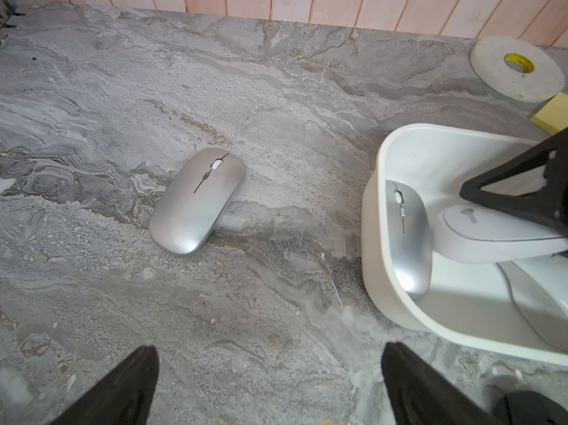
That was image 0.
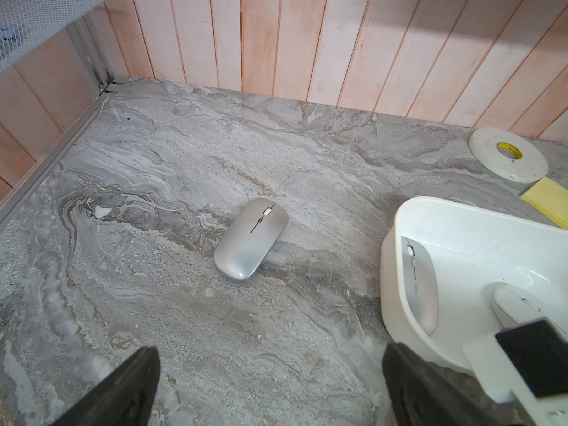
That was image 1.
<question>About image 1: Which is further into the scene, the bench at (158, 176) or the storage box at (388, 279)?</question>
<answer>My answer is the bench.</answer>
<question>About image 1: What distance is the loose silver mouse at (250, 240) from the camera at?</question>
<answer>The camera is 27.0 cm from the loose silver mouse at (250, 240).</answer>
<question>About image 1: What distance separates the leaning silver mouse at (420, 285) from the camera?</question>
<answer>Looks like 26.2 cm.</answer>
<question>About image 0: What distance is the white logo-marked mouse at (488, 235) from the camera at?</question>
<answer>18.7 cm, roughly.</answer>
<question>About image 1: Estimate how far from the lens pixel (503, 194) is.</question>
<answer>I'd say 39.2 cm.</answer>
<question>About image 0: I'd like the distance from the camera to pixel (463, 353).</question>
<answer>The camera is 20.1 cm from pixel (463, 353).</answer>
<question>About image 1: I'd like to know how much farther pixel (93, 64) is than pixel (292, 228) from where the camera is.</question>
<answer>About 13.9 cm further away.</answer>
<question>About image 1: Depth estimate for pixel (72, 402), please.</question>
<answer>Close to 19.2 cm.</answer>
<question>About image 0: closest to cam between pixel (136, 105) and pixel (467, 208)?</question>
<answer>Pixel (467, 208) is nearer.</answer>
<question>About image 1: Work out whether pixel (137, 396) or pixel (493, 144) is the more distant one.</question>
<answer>Pixel (493, 144) sits farther back.</answer>
